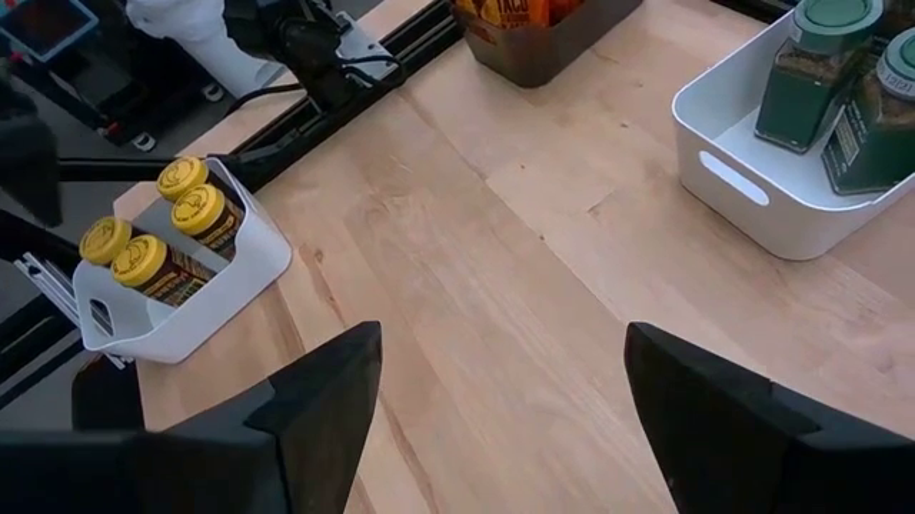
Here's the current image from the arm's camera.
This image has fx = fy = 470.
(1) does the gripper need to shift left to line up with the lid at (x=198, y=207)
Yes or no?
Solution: yes
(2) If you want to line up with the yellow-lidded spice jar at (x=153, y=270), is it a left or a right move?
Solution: left
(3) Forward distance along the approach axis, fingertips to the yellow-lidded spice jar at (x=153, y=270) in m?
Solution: roughly 0.283 m
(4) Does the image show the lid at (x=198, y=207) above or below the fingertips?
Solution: above
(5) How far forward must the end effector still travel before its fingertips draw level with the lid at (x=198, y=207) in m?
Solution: roughly 0.319 m
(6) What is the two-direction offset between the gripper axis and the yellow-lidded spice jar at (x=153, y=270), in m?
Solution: 0.282 m to the left / 0.098 m down
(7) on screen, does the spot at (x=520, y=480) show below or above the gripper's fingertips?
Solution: below
